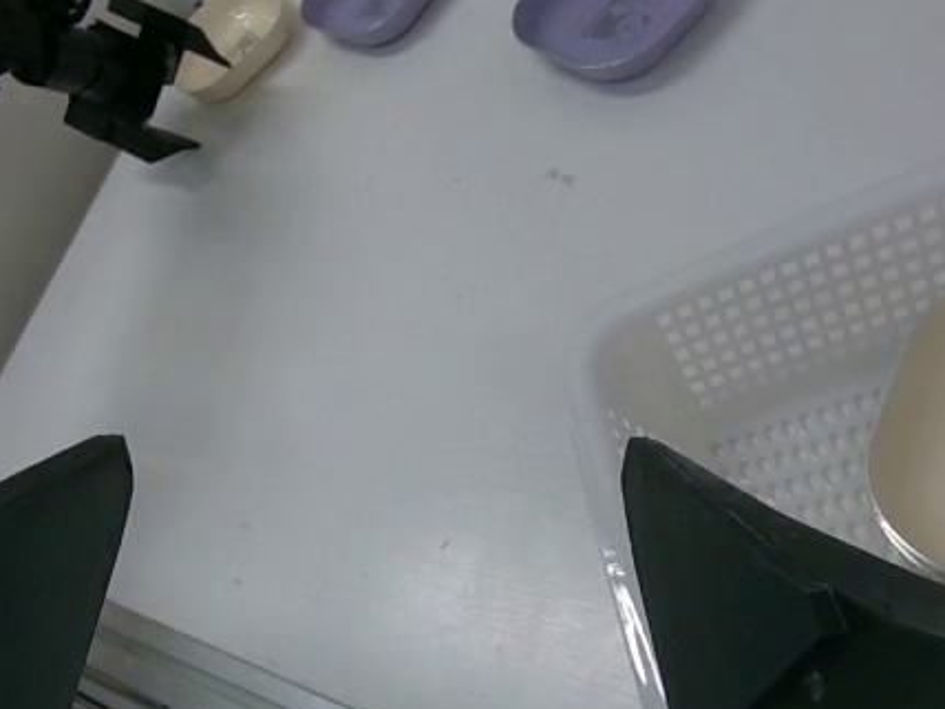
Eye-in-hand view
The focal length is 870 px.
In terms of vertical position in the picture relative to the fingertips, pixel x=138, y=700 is further down.
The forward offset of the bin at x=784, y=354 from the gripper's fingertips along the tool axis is 203 millimetres.
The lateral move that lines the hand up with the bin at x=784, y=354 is 200 millimetres to the right.
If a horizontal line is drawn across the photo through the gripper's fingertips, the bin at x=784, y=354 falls above it.
